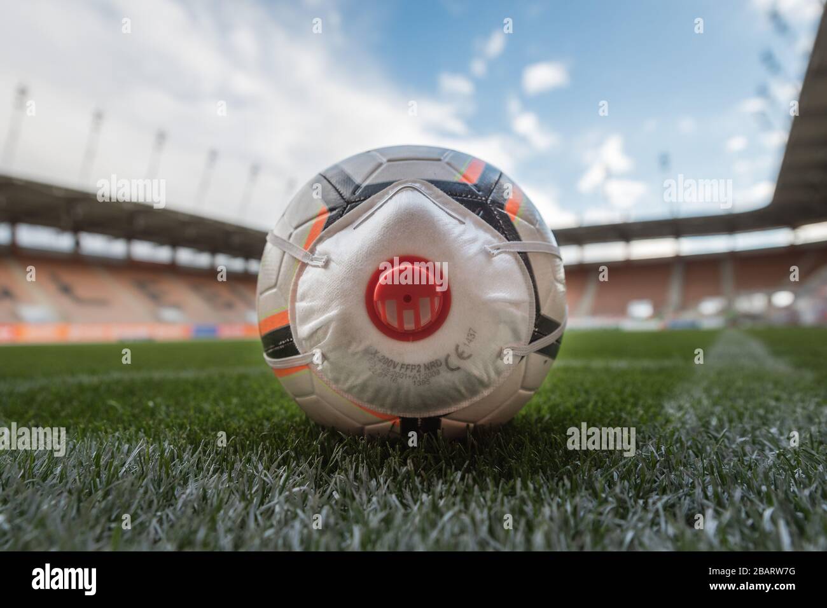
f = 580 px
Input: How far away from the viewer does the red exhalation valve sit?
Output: 35.7 cm
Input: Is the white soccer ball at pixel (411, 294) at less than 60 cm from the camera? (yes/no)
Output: yes
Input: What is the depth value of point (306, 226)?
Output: 41.0 cm
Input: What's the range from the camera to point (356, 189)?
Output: 40.8 cm
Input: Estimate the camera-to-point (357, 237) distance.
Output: 38.0 cm
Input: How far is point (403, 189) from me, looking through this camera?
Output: 39.3 cm
